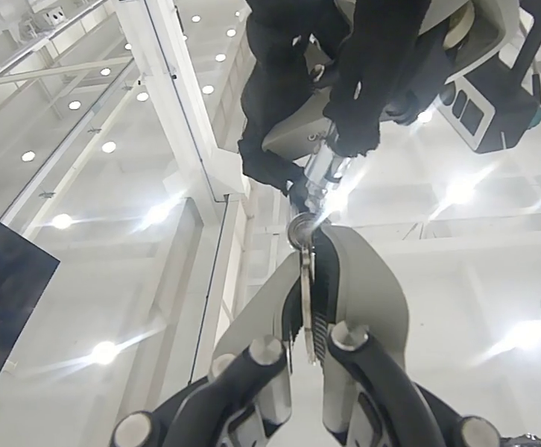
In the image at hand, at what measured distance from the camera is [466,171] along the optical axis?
4115mm

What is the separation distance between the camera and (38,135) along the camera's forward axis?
5.387 metres

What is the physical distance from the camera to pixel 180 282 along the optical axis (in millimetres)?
4158

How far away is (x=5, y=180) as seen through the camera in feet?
15.603

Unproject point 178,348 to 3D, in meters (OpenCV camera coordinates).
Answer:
(-0.926, 1.268, 3.649)

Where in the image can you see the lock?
(325,168)

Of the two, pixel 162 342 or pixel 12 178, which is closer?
pixel 162 342

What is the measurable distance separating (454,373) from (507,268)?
3.922 ft

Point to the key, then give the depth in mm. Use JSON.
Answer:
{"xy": [305, 294], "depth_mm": 111}

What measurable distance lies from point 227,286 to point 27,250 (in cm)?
192.0

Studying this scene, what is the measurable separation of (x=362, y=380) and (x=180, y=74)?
4684 millimetres

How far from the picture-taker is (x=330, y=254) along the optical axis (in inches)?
4.38

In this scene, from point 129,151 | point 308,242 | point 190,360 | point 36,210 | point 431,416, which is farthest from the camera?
point 129,151

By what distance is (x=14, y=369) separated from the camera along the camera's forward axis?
3.394m

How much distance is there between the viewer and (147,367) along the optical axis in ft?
11.271

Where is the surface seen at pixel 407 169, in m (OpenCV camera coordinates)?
(1.688, -0.666, 4.343)

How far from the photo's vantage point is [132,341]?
3.566 meters

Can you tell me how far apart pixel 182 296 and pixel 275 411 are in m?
4.114

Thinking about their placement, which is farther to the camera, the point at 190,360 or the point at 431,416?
the point at 190,360
